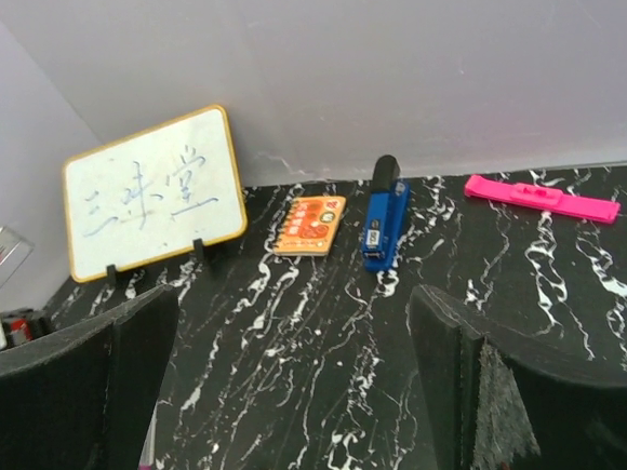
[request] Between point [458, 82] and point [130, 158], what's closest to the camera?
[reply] Point [458, 82].
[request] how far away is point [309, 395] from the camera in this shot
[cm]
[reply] 41.3cm.
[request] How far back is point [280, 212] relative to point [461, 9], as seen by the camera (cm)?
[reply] 20.1cm.
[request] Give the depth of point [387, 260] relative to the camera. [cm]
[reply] 48.8cm.
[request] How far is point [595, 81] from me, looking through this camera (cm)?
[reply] 44.3cm.
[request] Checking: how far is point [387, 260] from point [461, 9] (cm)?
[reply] 27.6cm.
